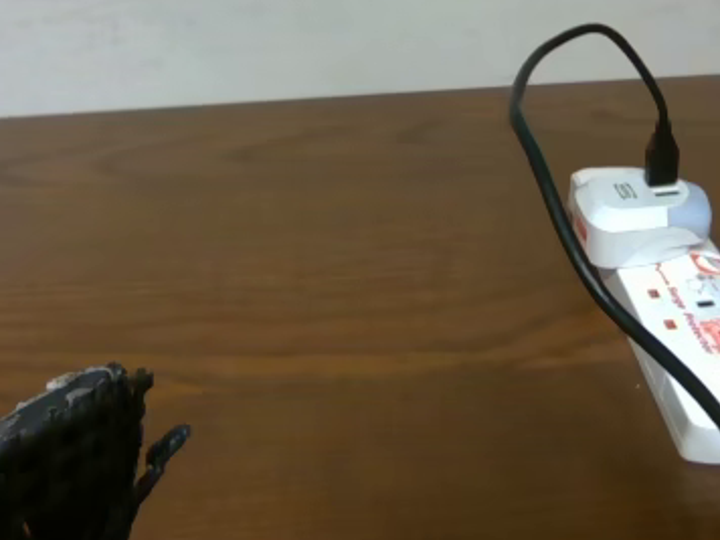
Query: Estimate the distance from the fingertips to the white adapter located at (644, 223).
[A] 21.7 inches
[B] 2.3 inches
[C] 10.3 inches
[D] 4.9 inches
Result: [C]
